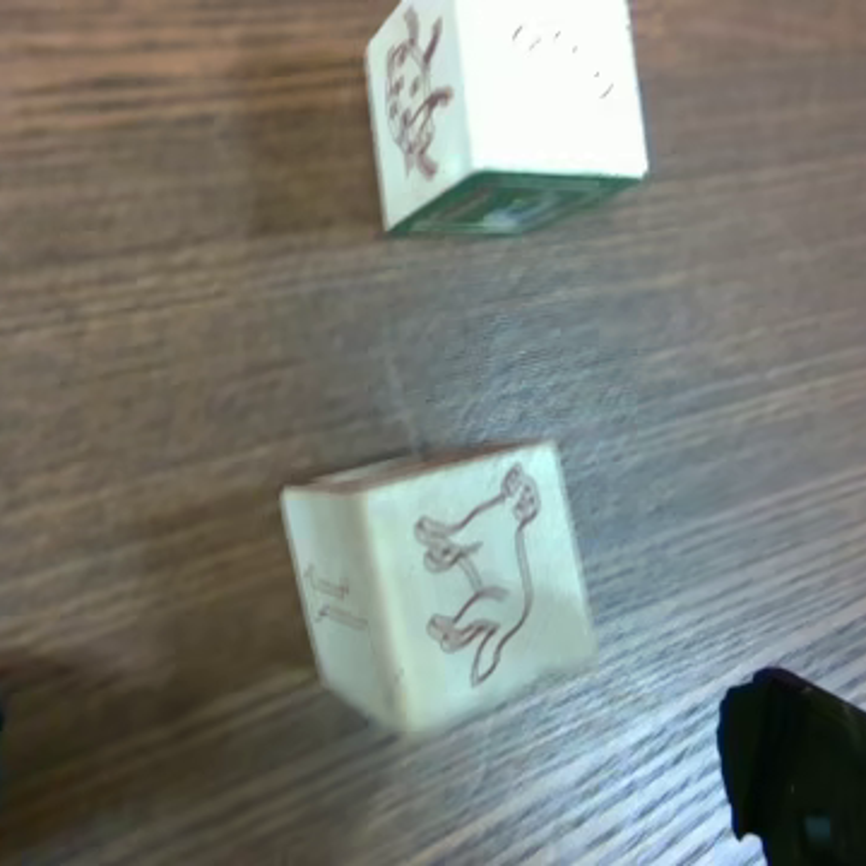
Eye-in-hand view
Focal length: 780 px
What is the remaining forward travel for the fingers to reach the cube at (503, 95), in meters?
Approximately 0.040m.
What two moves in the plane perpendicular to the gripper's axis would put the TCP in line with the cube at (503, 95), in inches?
Move 0.7in right and 2.6in up.
